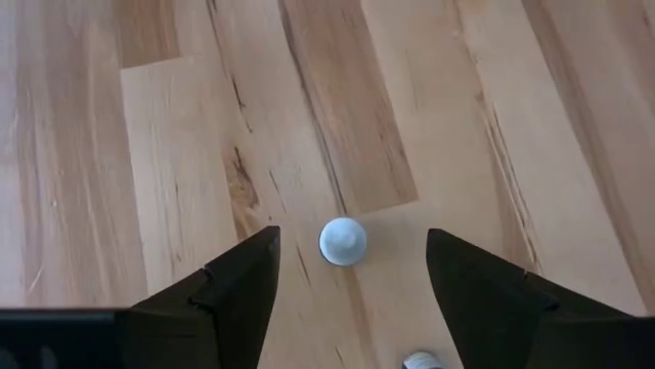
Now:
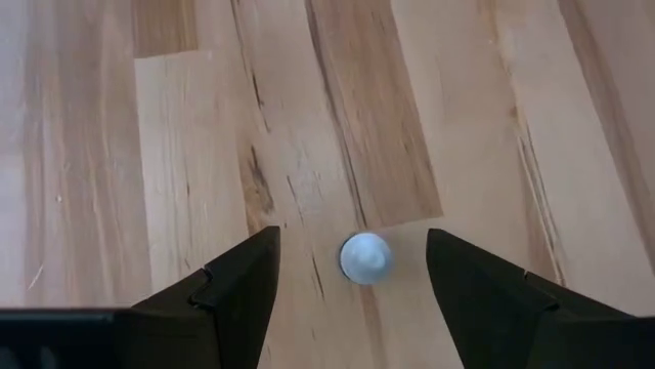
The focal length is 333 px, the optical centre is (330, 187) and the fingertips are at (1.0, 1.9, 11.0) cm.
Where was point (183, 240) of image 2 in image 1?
[174, 237]
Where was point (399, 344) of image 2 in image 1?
[383, 322]
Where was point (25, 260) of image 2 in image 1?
[24, 263]
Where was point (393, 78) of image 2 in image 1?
[365, 71]
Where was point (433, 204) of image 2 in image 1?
[409, 189]
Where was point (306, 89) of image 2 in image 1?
[284, 89]
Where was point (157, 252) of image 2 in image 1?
[149, 250]
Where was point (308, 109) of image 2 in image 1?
[287, 108]
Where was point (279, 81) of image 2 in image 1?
[259, 83]
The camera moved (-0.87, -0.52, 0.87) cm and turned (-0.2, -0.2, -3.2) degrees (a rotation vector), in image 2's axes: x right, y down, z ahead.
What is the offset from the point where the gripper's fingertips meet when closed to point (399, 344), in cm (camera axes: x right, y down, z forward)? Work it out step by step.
In image 1: (383, 322)
Lens distortion: small
Corrected for the turn = (383, 322) rotated by (0.2, 0.2, 3.2) degrees = (377, 323)
Disparity in x = 377 - 399 = -22 px
Pixels from centre = 377 - 330 = 47 px
Depth = (focal length * move right - pixels from centre * move ahead) / disparity = (333 * (-0.87) - 47 * 0.87) / (-22) = (-289.71 - 40.89) / (-22) = -330.6 / (-22) = 15.0 cm
Right of the camera: about 3.2 cm
Down from the camera: about 7.2 cm
From the fingertips = (right, down, depth) - fingertips = (3.2, 7.2, 15.0) - (1.0, 1.9, 11.0) = (2.2, 5.3, 4.0) cm
Between the fingers? no
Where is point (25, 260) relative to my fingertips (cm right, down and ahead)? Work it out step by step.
In image 1: (24, 263)
Lens distortion: small
Corrected for the turn = (24, 263) rotated by (0.2, 0.2, 3.2) degrees = (23, 244)
Disparity in y = 244 - 260 = -16 px
Pixels from centre = 244 - 187 = 57 px
Depth = (focal length * move down - pixels from centre * move ahead) / disparity = (333 * (-0.52) - 57 * 0.87) / (-16) = (-173.16 - 49.59) / (-16) = -222.75 / (-16) = 13.9 cm
Right of the camera: about -12.9 cm
Down from the camera: about 3.1 cm
From the fingertips = (right, down, depth) - fingertips = (-12.9, 3.1, 13.9) - (1.0, 1.9, 11.0) = (-13.9, 1.2, 2.9) cm
Between the fingers? no
